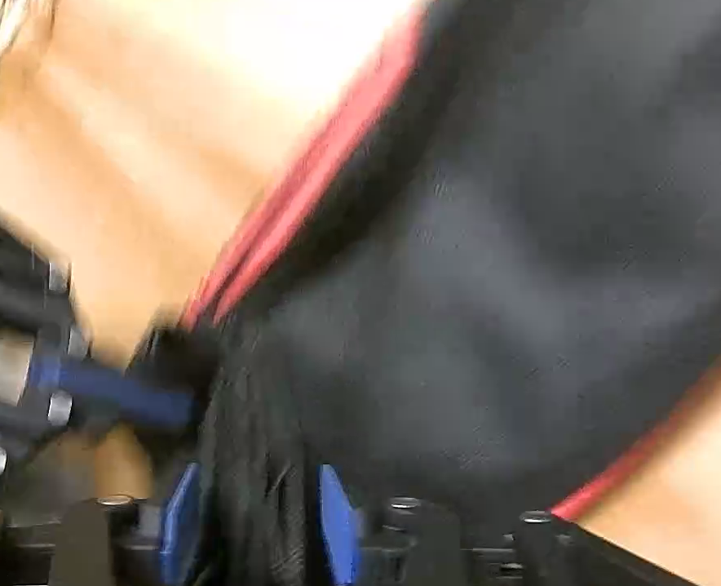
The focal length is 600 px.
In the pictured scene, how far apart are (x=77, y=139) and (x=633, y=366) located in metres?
0.312

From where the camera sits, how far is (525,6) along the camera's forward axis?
0.542 ft

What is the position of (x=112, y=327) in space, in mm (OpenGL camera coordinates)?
(-114, -15, -266)

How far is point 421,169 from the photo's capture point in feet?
0.588

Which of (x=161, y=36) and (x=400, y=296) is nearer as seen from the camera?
(x=400, y=296)

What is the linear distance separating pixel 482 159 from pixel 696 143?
6.2 cm

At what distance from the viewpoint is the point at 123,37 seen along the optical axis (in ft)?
1.049

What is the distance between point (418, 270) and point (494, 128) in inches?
1.84

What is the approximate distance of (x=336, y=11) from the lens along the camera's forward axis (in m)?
0.234

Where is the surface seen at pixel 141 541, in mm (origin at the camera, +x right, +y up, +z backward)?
(-32, -37, -82)

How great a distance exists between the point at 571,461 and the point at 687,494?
1.33 inches

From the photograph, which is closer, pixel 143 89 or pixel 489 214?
pixel 489 214

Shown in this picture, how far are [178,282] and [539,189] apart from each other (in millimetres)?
154

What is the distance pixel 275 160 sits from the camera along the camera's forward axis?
0.767ft

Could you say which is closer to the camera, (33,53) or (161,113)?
(161,113)

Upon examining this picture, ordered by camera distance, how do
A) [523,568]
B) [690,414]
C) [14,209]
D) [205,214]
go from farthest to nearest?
[14,209], [205,214], [690,414], [523,568]

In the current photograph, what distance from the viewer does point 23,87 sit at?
38.5cm

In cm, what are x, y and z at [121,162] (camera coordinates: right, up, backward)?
(-12.0, 6.9, -29.1)

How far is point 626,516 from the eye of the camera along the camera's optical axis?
5.57 inches

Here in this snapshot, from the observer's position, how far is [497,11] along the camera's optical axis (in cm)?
16.9

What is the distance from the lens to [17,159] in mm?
361

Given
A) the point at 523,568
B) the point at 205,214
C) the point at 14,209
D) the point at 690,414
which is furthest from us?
the point at 14,209

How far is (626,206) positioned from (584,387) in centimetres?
4.7
